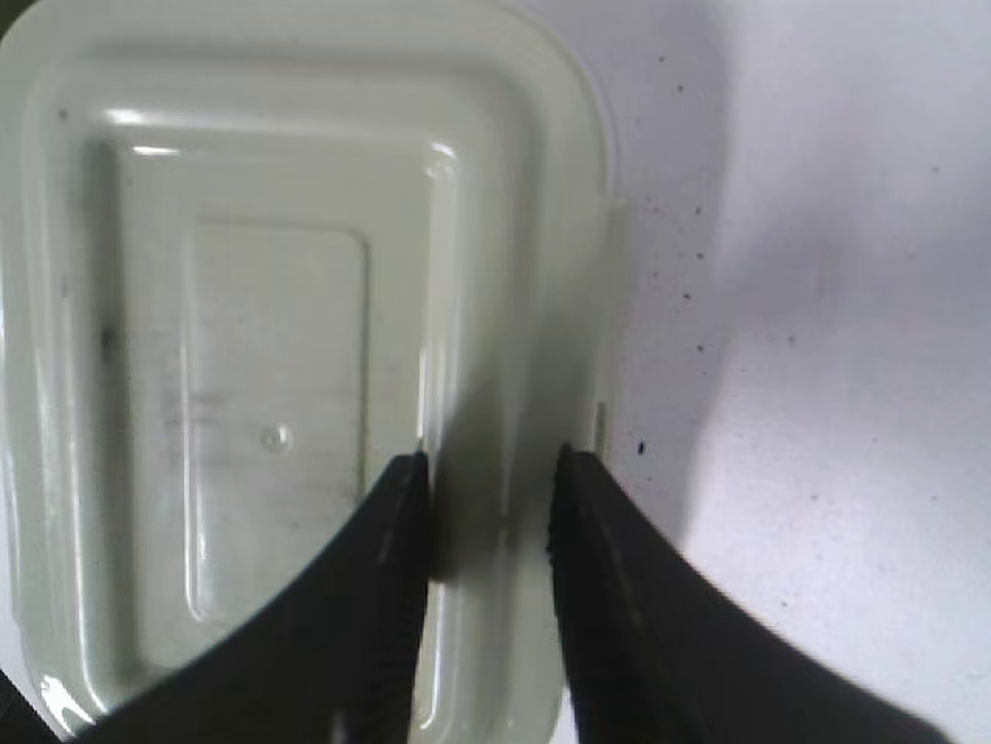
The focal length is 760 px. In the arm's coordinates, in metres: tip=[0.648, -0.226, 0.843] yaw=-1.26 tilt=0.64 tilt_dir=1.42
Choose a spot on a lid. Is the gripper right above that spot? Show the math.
Lid: at (265, 374)
Spot straight below the gripper: (491, 503)
Gap right in the picture ≈ -0.037 m
Gap up in the picture ≈ 0.019 m
Picture right, in the arm's axes = (cos(yaw), sin(yaw)) = (cos(-1.26), sin(-1.26)) = (0.306, -0.952)
Picture up, in the arm's axes = (-sin(yaw), cos(yaw)) = (0.952, 0.306)
Move = gap right · picture right + gap up · picture up = -0.037 · (0.306, -0.952) + 0.019 · (0.952, 0.306) = (0.007, 0.041) m
Target = tip + move = (0.648, -0.226) + (0.007, 0.041) = (0.655, -0.185) m
Length of the move = √(0.007² + 0.041²) = 0.042 m
Lined up (within 0.02 m)? 0.042 ≥ 0.02, so no
